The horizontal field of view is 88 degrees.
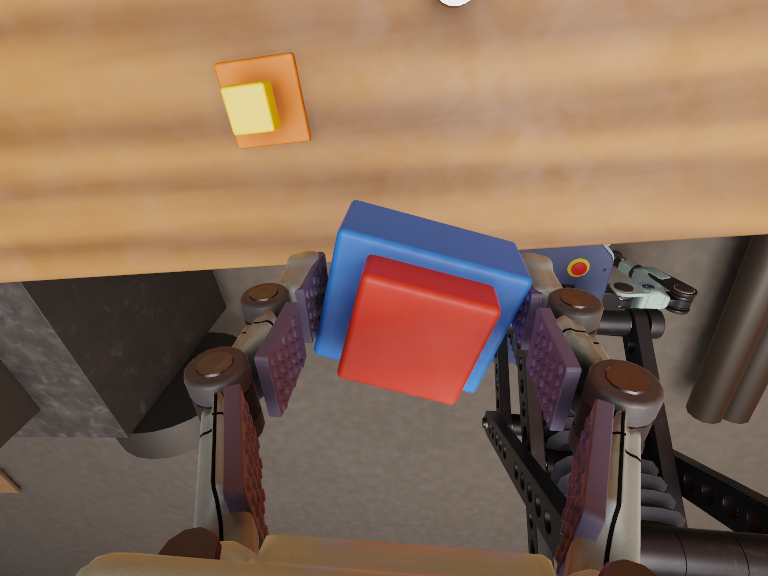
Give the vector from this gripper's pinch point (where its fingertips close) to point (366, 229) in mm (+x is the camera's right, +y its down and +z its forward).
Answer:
(-16, -21, -22)

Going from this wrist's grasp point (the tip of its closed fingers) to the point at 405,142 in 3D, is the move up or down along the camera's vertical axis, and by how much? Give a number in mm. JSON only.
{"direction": "up", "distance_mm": 97}

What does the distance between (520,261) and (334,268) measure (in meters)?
0.059

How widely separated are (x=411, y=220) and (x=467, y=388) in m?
0.062

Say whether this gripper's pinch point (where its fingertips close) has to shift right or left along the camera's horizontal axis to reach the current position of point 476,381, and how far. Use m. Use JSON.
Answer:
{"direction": "right", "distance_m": 0.021}

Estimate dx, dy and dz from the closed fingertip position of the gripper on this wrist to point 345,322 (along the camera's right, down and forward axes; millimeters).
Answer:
(-24, 8, -9)

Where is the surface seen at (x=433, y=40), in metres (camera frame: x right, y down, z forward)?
(0.028, -0.139, 0.223)

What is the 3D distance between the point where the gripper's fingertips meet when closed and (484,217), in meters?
0.156

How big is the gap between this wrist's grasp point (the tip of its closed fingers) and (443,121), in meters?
0.152

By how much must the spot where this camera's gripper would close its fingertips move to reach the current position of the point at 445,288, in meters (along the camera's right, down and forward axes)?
(0.006, -0.004, -0.029)

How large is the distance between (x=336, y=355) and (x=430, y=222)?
56 mm

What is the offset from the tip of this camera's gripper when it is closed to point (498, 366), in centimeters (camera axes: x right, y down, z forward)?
(24.0, 16.8, 73.1)

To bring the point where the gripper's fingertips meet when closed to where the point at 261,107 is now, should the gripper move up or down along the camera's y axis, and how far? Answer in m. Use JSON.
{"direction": "up", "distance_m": 0.105}

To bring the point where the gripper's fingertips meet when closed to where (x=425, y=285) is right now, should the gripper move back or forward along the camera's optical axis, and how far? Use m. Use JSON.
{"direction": "back", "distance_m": 0.030}

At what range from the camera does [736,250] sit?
1.146 meters

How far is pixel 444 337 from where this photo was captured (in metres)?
0.114

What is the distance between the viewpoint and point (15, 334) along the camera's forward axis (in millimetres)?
802

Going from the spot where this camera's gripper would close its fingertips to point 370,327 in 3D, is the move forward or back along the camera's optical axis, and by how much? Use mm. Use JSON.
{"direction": "back", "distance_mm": 25}

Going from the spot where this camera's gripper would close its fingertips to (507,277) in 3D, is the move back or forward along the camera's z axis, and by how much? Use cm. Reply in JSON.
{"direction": "back", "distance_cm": 2.2}

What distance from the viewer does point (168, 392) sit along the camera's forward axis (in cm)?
108.7
